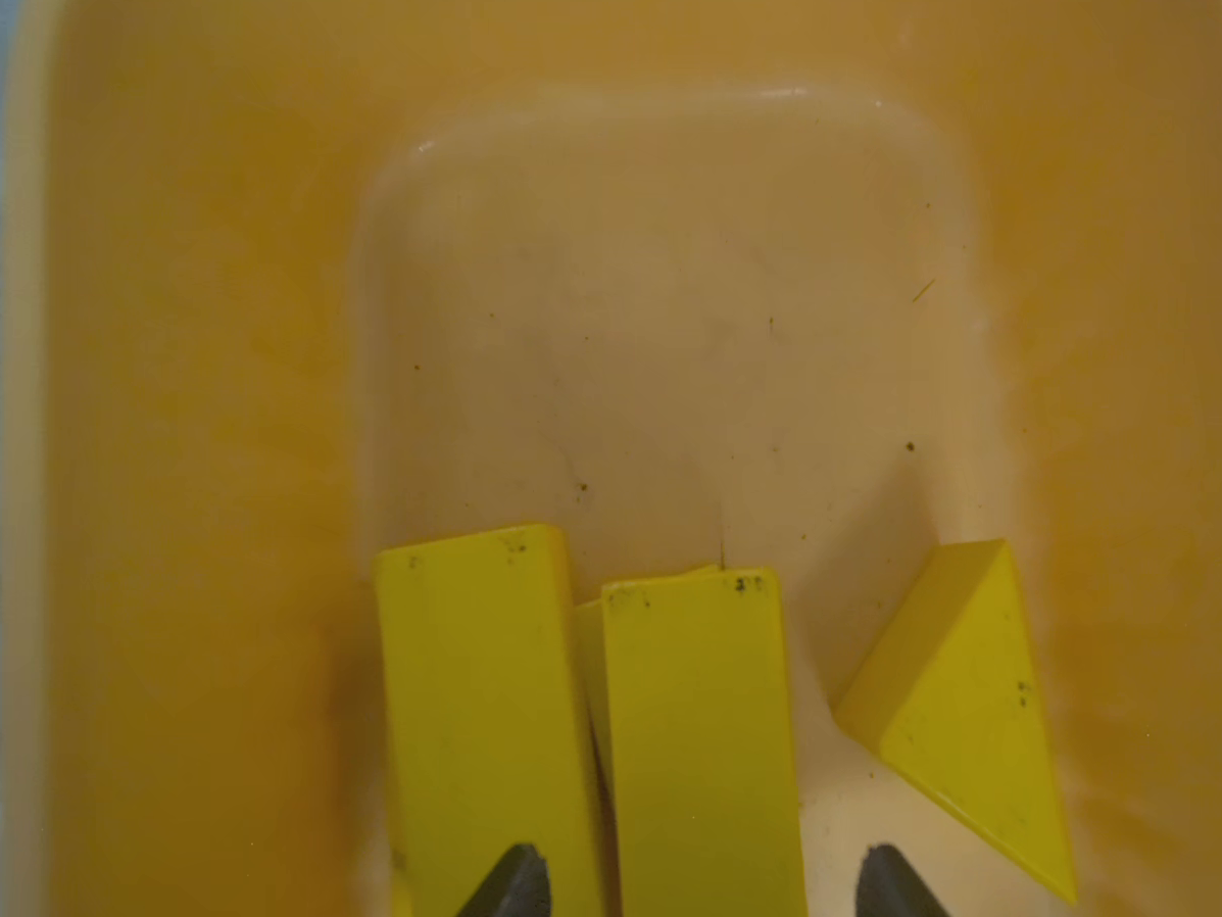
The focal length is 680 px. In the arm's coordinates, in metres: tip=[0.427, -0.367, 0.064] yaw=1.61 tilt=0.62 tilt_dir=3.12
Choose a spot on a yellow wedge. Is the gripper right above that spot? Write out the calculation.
Yellow wedge: pixel (961, 729)
Where the gripper would land: (705, 856)
Error right in the picture ≈ 0.043 m
Error up in the picture ≈ 0.013 m
Picture right, in the arm's axes = (cos(yaw), sin(yaw)) = (cos(1.61), sin(1.61)) = (-0.039, 0.999)
Picture up, in the arm's axes = (-sin(yaw), cos(yaw)) = (-0.999, -0.039)
Move = error right × picture right + error up × picture up = 0.043 × (-0.039, 0.999) + 0.013 × (-0.999, -0.039) = (-0.015, 0.042) m
New position = tip + move = (0.427, -0.367) + (-0.015, 0.042) = (0.412, -0.325) m
Length of the move = √((-0.015)² + 0.042²) = 0.045 m
Lined up (within 0.02 m)? 0.045 ≥ 0.02, so no
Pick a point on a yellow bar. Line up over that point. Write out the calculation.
Yellow bar: pixel (698, 738)
Where the gripper would land: (705, 856)
Error right in the picture ≈ -0.001 m
Error up in the picture ≈ 0.015 m
Picture right, in the arm's axes = (cos(yaw), sin(yaw)) = (cos(1.61), sin(1.61)) = (-0.039, 0.999)
Picture up, in the arm's axes = (-sin(yaw), cos(yaw)) = (-0.999, -0.039)
Move = error right × picture right + error up × picture up = -0.001 × (-0.039, 0.999) + 0.015 × (-0.999, -0.039) = (-0.015, -0.002) m
New position = tip + move = (0.427, -0.367) + (-0.015, -0.002) = (0.412, -0.369) m
Length of the move = √((-0.015)² + (-0.002)²) = 0.015 m
Lined up before the move (within 0.02 m)? 0.015 < 0.02, so yes
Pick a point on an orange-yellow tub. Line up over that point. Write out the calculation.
Orange-yellow tub: pixel (72, 371)
Where the gripper would land: (705, 856)
Error right in the picture ≈ -0.080 m
Error up in the picture ≈ 0.060 m
Picture right, in the arm's axes = (cos(yaw), sin(yaw)) = (cos(1.61), sin(1.61)) = (-0.039, 0.999)
Picture up, in the arm's axes = (-sin(yaw), cos(yaw)) = (-0.999, -0.039)
Move = error right × picture right + error up × picture up = -0.080 × (-0.039, 0.999) + 0.060 × (-0.999, -0.039) = (-0.057, -0.082) m
New position = tip + move = (0.427, -0.367) + (-0.057, -0.082) = (0.370, -0.449) m
Length of the move = √((-0.057)² + (-0.082)²) = 0.100 m
Lined up before the move (within 0.02 m)? 0.100 ≥ 0.02, so no
